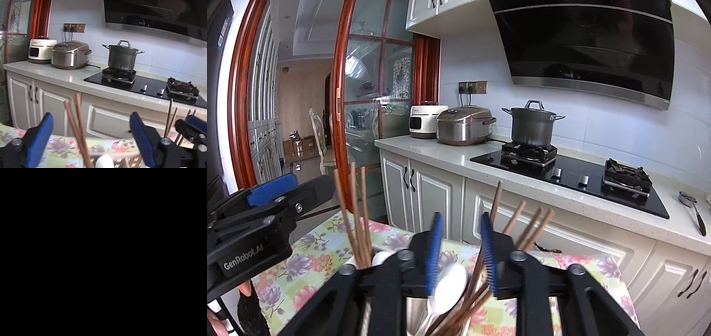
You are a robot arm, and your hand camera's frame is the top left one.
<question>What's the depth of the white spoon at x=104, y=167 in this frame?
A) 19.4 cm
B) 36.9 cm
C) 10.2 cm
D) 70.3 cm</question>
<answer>A) 19.4 cm</answer>
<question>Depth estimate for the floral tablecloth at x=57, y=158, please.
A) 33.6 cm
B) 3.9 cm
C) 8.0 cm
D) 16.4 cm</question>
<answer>A) 33.6 cm</answer>
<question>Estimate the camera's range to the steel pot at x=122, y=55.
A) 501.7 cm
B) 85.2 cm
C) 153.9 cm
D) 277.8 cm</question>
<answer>B) 85.2 cm</answer>
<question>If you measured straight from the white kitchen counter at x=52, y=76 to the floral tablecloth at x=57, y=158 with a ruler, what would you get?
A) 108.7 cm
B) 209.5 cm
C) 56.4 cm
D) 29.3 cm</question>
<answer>C) 56.4 cm</answer>
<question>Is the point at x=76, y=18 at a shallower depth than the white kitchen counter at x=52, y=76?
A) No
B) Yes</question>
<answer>A) No</answer>
